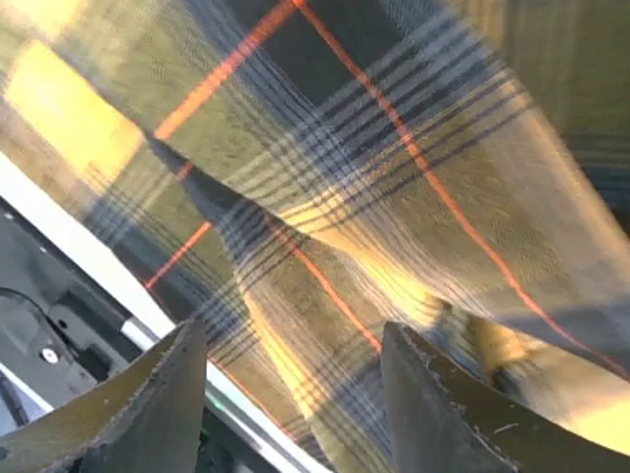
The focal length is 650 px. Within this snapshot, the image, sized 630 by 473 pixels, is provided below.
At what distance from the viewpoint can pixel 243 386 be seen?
310 mm

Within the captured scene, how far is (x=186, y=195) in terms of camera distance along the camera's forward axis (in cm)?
26.7

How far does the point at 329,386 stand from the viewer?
0.258 m

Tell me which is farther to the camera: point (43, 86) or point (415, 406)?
point (43, 86)

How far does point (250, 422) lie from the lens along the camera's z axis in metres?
0.327

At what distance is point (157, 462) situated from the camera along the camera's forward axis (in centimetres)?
9.4

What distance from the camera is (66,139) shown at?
0.895 feet

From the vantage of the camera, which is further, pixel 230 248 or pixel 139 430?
pixel 230 248

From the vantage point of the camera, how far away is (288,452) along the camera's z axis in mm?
328

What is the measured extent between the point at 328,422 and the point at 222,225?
91 millimetres

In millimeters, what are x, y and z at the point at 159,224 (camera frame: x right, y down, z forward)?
(-67, -6, 277)

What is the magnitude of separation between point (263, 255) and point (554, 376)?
0.370 feet

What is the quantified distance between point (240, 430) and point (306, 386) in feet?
0.306

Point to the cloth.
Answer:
(457, 53)

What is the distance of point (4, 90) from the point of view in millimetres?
272

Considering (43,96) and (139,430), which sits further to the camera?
(43,96)

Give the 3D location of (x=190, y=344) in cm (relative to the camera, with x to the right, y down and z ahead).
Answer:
(-2.5, 2.1, 12.8)

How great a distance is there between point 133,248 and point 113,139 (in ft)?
0.161
